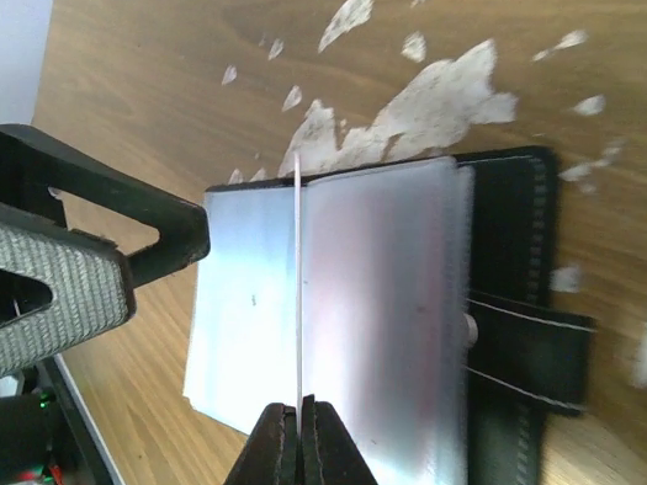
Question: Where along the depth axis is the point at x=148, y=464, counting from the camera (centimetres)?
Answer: around 25.7 cm

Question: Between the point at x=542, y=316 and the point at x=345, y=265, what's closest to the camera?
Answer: the point at x=542, y=316

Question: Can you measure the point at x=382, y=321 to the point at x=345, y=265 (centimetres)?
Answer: around 2.3 cm

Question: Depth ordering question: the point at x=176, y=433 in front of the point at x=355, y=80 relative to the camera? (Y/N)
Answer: N

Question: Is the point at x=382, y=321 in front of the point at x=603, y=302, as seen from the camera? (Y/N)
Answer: N

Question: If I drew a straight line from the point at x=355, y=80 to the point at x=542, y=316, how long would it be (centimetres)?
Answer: around 10.5 cm

